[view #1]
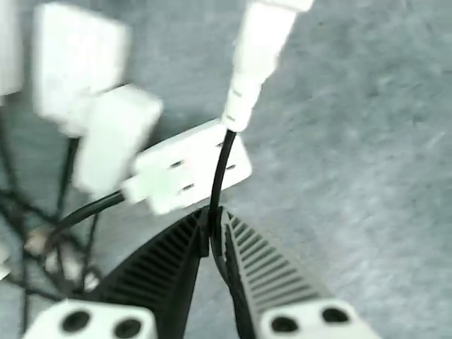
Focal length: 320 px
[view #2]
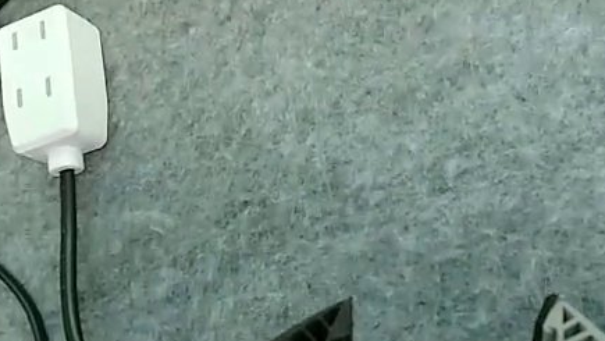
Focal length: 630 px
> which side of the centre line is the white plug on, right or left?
left
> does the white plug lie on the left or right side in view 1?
left
